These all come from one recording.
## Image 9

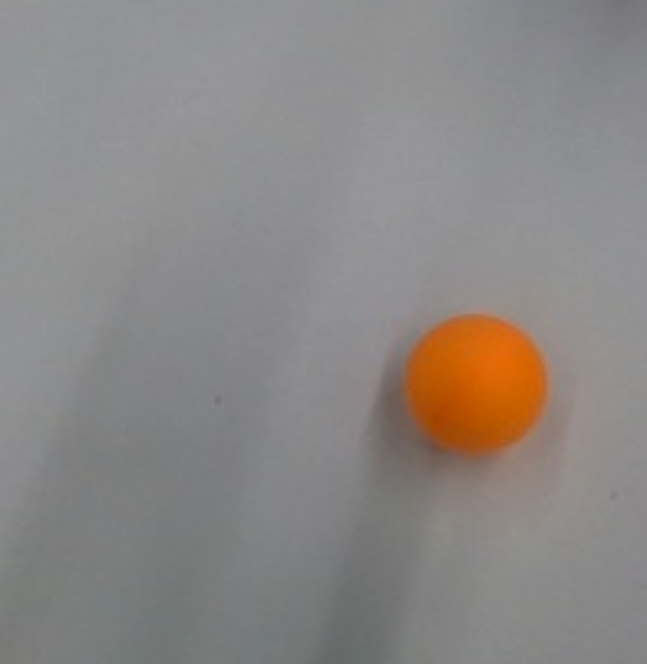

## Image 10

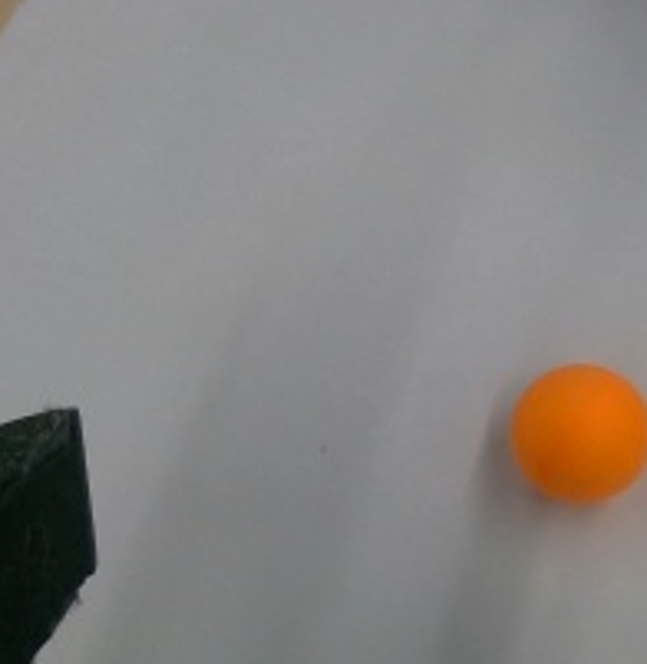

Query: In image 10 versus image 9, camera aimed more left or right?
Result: Left.
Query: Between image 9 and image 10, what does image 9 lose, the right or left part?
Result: Left.
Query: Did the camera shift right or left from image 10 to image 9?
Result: Right.
